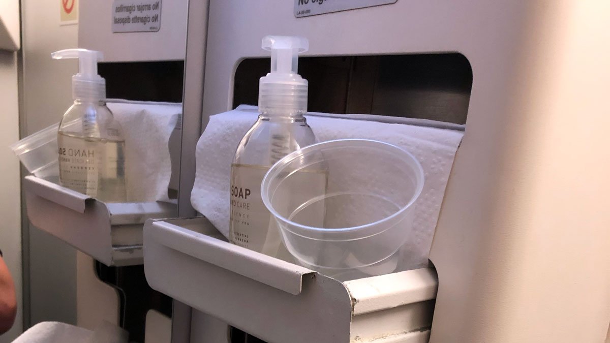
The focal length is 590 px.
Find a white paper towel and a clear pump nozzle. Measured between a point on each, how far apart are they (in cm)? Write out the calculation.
White paper towel: at (330, 129), depth: about 42.7 cm
Clear pump nozzle: at (283, 76), depth: about 39.8 cm
Gap across the image: about 4.7 cm
Depth gap = 42.7 - 39.8 = 2.9 cm
Total distance = sqrt(gap across the image^2 + depth gap^2) = sqrt(4.7^2 + 2.9^2) = 5.5 cm
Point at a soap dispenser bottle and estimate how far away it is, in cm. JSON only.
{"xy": [269, 146], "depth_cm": 41.4}
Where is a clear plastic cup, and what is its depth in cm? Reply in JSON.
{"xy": [344, 205], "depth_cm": 41.6}
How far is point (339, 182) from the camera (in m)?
0.418
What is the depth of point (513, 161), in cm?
33.4
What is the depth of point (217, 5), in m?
0.522
